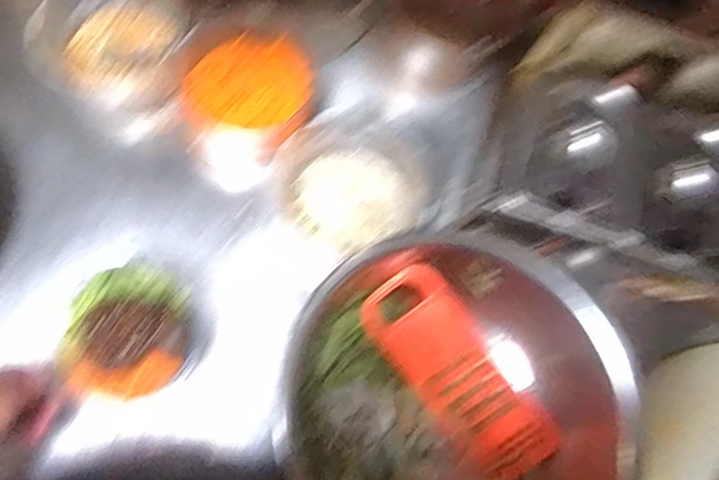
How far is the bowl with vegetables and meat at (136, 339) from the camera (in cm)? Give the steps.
Edges: (55, 350), (201, 350)
Actual size ~ 15.5 cm
Apparent size = 201 - 55 = 146 px
Focal length ~ 530 px
Distance from the camera = focal length * actual size / apparent size = 530 * 15.5 / 146 = 56.3 cm
